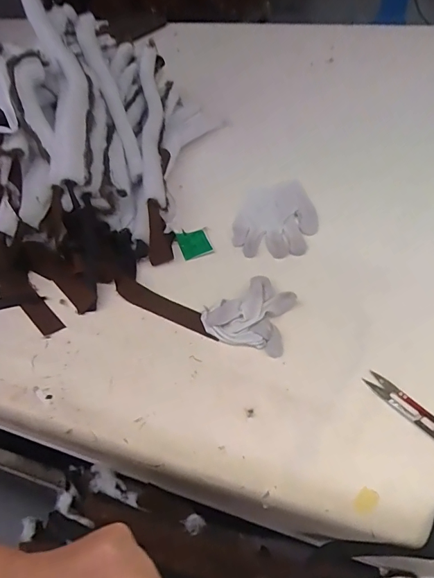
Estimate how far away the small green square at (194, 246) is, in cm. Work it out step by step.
Edges: (179, 248), (207, 238)
Real size ≈ 4.6 cm
Size in pixels = √((207 - 179)² + (248 - 238)²) = 30 px
Focal length ≈ 420 px
Distance = focal length · real size / size in pixels = 420 · 4.6 / 30 = 64.4 cm
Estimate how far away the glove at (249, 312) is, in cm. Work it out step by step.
Edges: (200, 317), (282, 342)
Real size ≈ 10.7 cm
Size in pixels = √((282 - 200)² + (342 - 317)²) = 86 px
Distance = focal length · real size / size in pixels = 420 · 10.7 / 86 = 52.3 cm
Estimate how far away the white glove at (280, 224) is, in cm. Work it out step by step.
Edges: (232, 223), (318, 223)
Real size ≈ 12.9 cm
Size in pixels = 318 - 232 = 86 px
Distance = focal length · real size / size in pixels = 420 · 12.9 / 86 = 63.0 cm
